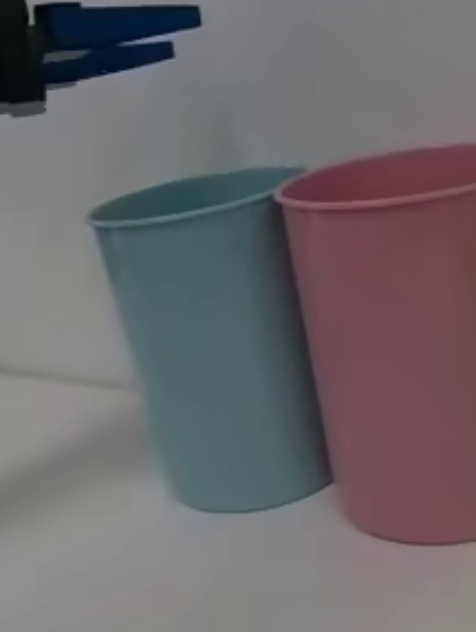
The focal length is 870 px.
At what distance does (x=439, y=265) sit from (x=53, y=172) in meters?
0.491

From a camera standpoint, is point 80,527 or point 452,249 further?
point 80,527

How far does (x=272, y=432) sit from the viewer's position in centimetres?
58.6

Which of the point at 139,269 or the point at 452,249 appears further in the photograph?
the point at 139,269

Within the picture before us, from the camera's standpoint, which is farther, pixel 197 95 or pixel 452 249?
pixel 197 95

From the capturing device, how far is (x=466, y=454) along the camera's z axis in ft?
1.610

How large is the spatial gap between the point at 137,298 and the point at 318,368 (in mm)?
125

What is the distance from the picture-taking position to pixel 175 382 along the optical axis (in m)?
0.580

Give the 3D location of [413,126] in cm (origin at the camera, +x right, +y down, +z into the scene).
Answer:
(11.6, -12.4, 58.9)

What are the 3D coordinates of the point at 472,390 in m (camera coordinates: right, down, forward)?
(0.131, 0.042, 0.478)

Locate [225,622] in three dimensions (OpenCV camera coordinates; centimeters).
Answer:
(-0.7, 17.8, 48.8)

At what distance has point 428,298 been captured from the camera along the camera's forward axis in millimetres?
458

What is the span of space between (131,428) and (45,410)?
0.125m

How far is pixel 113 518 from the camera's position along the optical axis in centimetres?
63.5

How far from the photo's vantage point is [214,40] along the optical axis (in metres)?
0.668

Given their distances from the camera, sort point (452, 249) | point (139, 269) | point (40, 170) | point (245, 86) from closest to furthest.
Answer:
point (452, 249), point (139, 269), point (245, 86), point (40, 170)

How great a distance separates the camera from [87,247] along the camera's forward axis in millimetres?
865

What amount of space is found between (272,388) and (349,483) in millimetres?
82

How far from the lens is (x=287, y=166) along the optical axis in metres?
0.659

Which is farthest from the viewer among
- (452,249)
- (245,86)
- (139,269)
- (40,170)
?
(40,170)

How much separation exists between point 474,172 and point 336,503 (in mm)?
236

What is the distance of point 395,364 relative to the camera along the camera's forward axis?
0.479m

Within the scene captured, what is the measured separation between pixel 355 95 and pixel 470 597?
341mm
